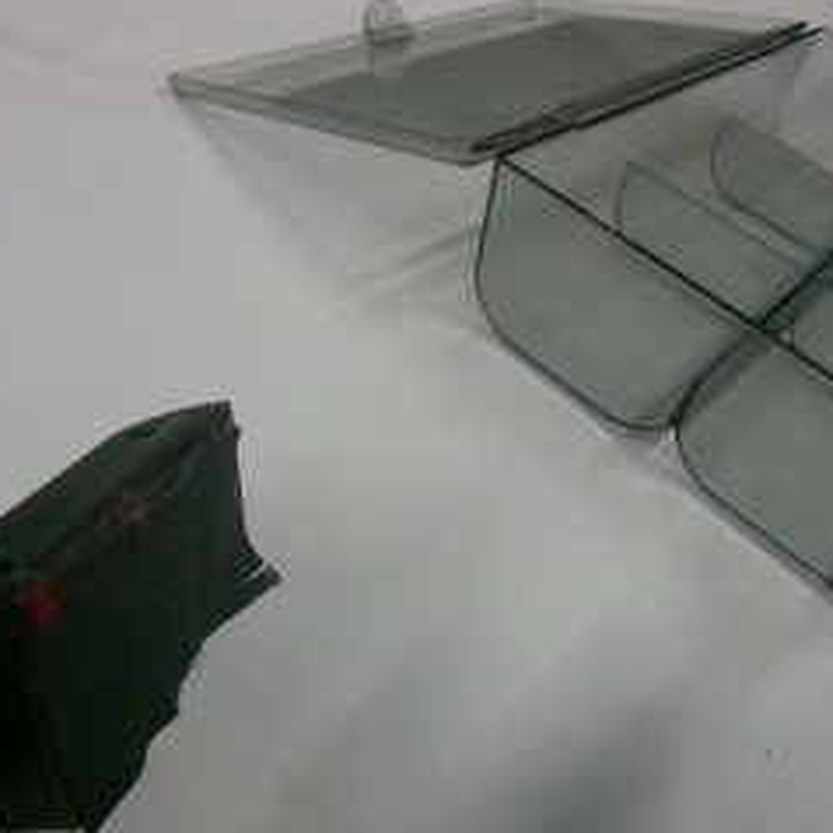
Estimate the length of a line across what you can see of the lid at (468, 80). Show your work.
Physical size: about 15.6 cm
Endpoints: (173, 80), (691, 80)
Size in pixels = 691 - 173 = 518 px
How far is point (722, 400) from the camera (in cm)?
15.3
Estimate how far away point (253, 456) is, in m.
0.150
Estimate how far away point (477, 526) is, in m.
0.151
